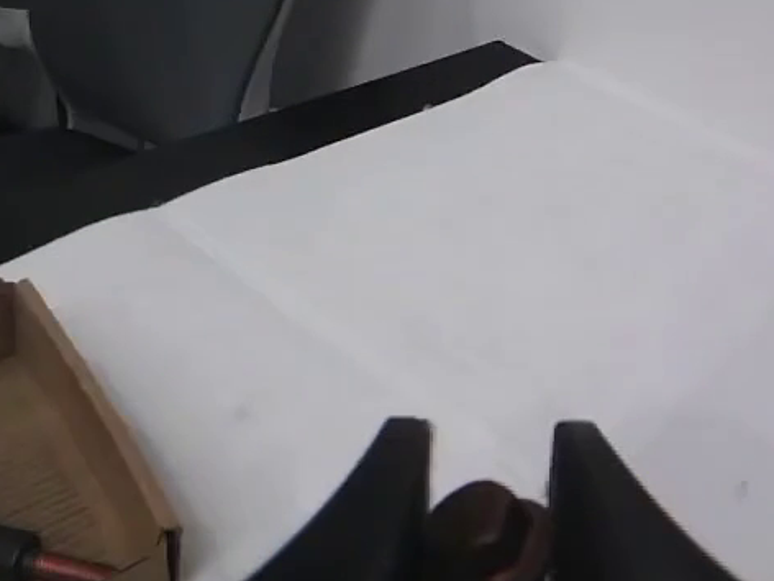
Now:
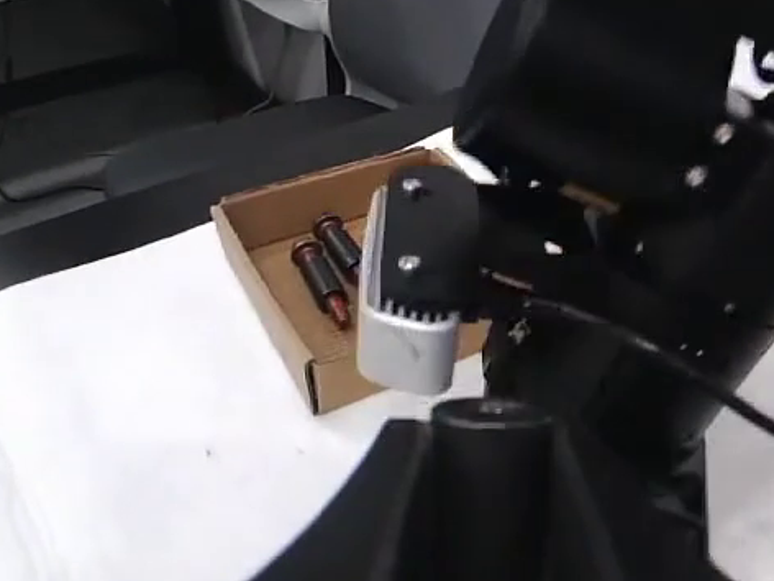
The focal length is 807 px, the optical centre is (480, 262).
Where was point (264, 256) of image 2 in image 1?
out of view
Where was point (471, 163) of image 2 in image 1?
[122, 288]
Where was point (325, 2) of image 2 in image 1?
[26, 15]
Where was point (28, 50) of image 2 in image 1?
out of view
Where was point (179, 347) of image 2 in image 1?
out of view
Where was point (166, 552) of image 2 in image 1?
out of view
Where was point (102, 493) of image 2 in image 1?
out of view
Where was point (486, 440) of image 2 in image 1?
moved
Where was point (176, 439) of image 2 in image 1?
out of view
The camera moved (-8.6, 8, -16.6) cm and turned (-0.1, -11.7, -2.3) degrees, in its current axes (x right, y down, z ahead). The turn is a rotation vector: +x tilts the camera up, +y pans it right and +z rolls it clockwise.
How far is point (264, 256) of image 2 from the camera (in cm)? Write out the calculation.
Match in image 1: out of view, so can't triangulate
Depth by eye ≈ 50.2 cm
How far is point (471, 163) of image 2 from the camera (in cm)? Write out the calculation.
Match in image 1: (122, 288)
Lens distortion: small
Without the rotation = (122, 288) rotated by (0.1, 11.7, 2.3) degrees = (304, 275)
Disparity in x = 304 − 471 = -167 px
Pixels from centre = 304 − 480 = -176 px
Depth = (focal length × move right − pixels from centre × move ahead) ÷ disparity = (807 × (-8.6) − (-176) × (-16.6)) ÷ (-167) = (-6940.2 − 2921.6) ÷ (-167) = -9861.8 ÷ (-167) = 59.1 cm
